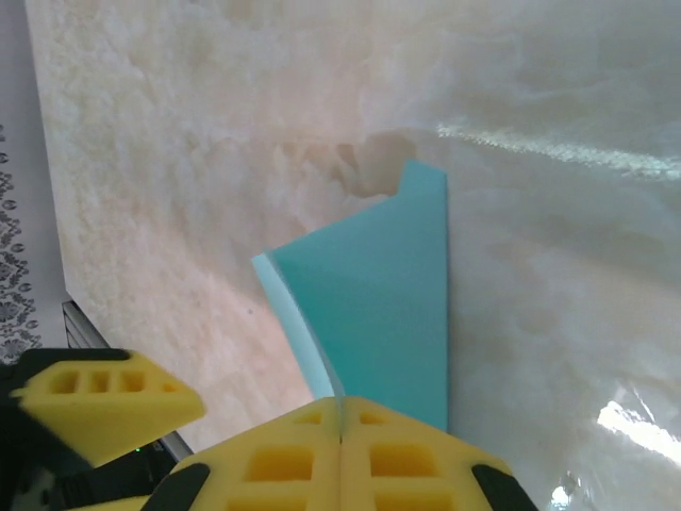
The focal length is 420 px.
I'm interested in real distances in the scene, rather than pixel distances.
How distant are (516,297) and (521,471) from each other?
62 millimetres

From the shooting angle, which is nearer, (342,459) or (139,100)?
(342,459)

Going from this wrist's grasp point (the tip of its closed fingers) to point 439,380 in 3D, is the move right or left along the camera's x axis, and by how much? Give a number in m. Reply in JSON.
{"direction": "right", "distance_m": 0.036}

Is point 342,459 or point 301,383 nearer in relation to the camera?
point 342,459

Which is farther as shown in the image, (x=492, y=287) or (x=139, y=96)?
(x=139, y=96)

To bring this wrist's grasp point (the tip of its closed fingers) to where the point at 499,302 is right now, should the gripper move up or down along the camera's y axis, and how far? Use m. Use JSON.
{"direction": "up", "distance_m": 0.021}

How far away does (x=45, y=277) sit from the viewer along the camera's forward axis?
58.2cm

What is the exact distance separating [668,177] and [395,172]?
0.082 m

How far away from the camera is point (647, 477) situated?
0.116m

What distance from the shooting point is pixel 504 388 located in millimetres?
142

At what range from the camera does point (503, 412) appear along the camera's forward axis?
0.471 feet

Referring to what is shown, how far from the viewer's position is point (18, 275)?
56.2 cm

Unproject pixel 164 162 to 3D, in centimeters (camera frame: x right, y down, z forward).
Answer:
(-12.1, -6.7, 28.6)

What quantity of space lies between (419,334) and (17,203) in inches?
23.27

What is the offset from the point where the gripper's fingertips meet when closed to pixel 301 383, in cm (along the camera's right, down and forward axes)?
(-2.2, 3.1, 13.1)

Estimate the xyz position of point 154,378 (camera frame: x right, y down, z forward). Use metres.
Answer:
(-0.074, 0.047, 0.165)

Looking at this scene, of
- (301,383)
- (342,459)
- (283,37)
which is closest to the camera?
(342,459)

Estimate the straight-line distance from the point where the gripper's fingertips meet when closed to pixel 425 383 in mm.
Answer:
66

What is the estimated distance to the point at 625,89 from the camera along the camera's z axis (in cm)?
10.3

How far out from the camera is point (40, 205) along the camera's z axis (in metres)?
0.544

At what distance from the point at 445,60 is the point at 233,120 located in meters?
0.125

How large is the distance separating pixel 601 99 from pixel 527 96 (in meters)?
0.019

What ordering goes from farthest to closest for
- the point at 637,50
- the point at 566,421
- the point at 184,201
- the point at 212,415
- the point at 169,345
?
1. the point at 169,345
2. the point at 212,415
3. the point at 184,201
4. the point at 566,421
5. the point at 637,50

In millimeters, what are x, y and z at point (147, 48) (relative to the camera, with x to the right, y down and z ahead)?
(-127, -139, 271)

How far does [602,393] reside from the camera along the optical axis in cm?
12.0

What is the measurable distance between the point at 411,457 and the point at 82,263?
522mm

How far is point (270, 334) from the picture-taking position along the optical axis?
23.6cm
